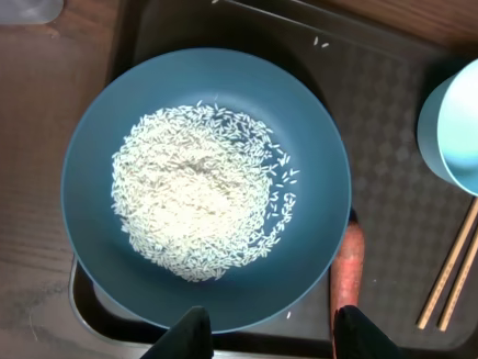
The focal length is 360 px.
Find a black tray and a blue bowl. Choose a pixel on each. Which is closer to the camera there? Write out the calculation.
Black tray: at (372, 75), depth ~ 31.6 cm
Blue bowl: at (223, 77), depth ~ 26.7 cm
Comparison: 26.7 < 31.6
Closer: blue bowl
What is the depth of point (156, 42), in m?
0.274
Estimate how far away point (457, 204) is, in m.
0.353
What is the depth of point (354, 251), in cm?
30.7
